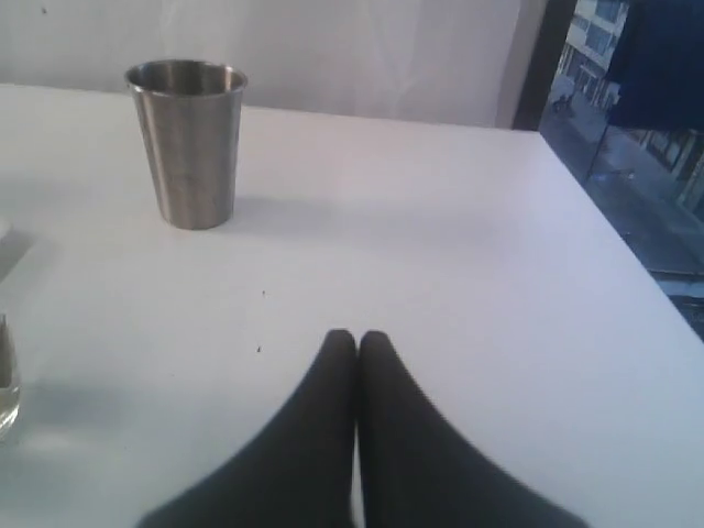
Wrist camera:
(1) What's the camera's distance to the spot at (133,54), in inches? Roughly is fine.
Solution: Estimated at 30 in.
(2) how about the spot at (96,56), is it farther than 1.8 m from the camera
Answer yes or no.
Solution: No.
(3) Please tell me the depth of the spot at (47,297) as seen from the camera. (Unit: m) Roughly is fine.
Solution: About 0.37 m from the camera.
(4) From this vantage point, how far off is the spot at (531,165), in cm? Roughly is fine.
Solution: It's 65 cm away.
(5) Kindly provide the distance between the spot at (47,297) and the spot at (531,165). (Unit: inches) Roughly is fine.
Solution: I'd say 20 in.
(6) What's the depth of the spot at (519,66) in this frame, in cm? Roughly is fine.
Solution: I'd estimate 77 cm.
